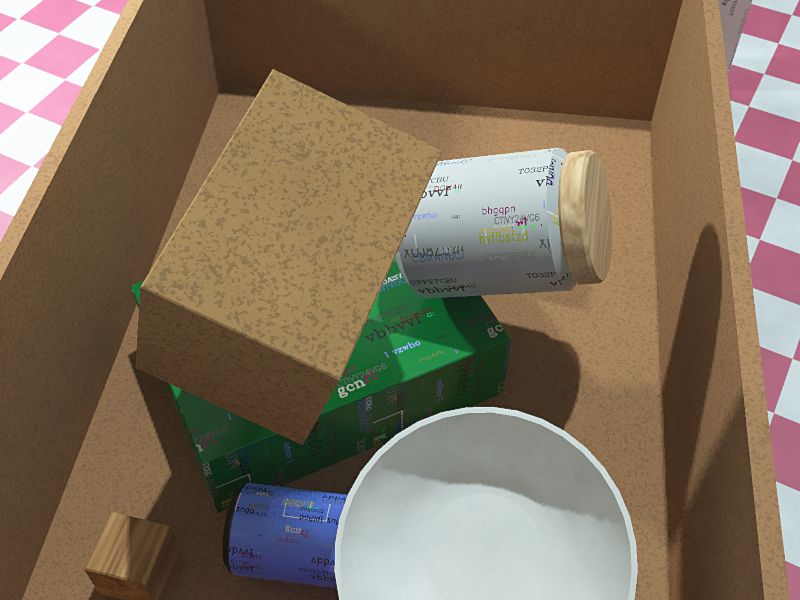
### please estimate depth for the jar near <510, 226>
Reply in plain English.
0.546 metres, roughly.

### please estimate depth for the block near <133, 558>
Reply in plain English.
0.548 metres, roughly.

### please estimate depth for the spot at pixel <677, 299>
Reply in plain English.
0.641 metres, roughly.

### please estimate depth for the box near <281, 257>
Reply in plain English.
0.444 metres, roughly.

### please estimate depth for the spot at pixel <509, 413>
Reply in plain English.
0.503 metres, roughly.

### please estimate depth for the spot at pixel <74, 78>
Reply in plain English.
0.877 metres, roughly.

